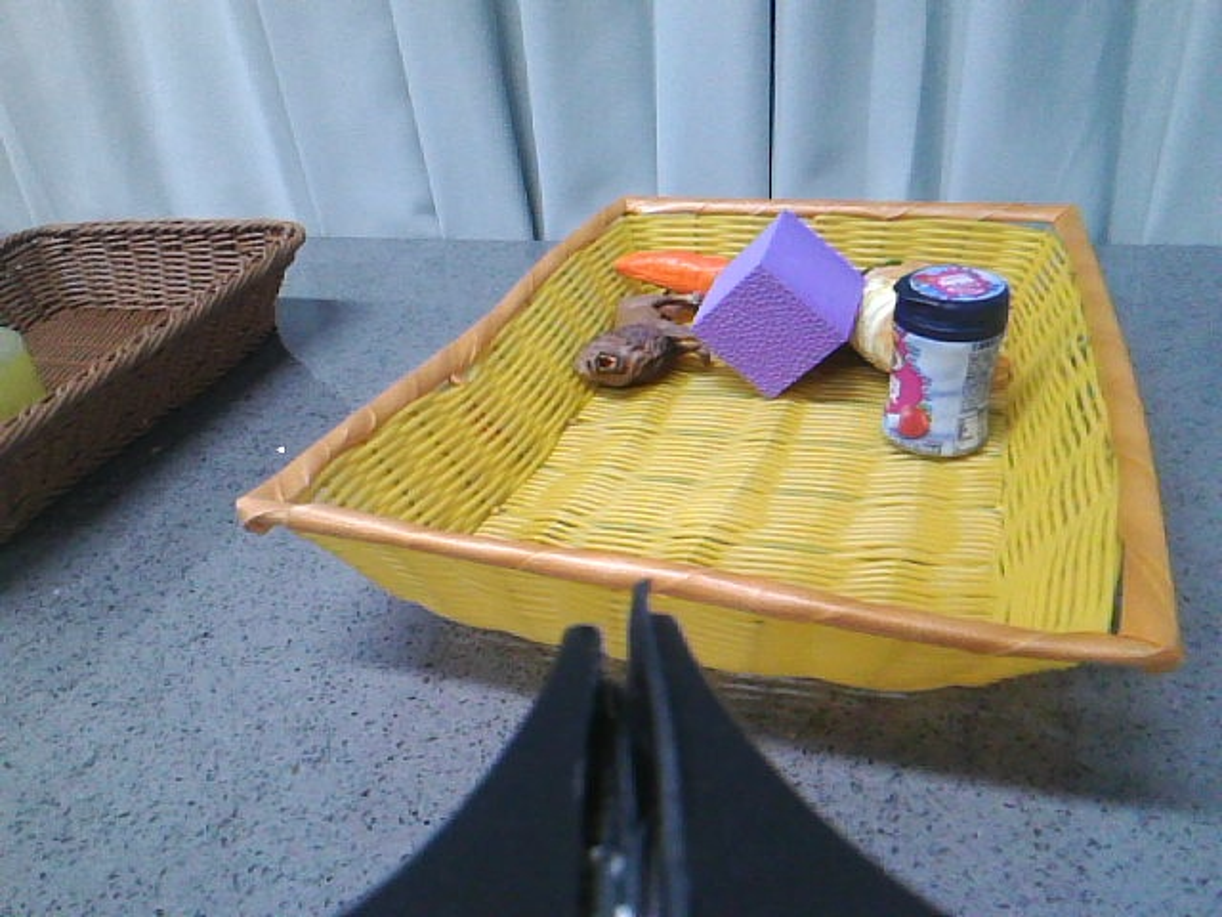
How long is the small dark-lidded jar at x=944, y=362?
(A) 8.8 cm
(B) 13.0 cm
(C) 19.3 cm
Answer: A
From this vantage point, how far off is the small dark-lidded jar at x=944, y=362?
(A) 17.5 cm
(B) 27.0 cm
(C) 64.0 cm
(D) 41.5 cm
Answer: D
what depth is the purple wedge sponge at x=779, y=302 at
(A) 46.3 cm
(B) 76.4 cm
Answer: A
